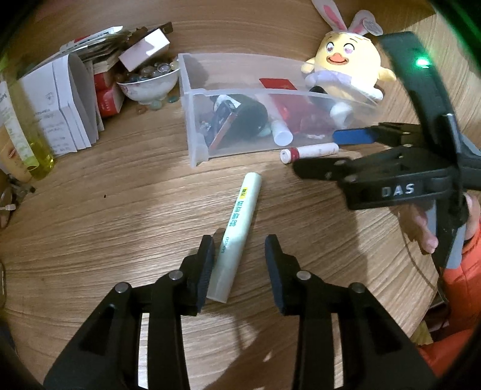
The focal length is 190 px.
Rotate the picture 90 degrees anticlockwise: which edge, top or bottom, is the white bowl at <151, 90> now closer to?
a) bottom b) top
a)
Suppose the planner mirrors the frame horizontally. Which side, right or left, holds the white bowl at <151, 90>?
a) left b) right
b)
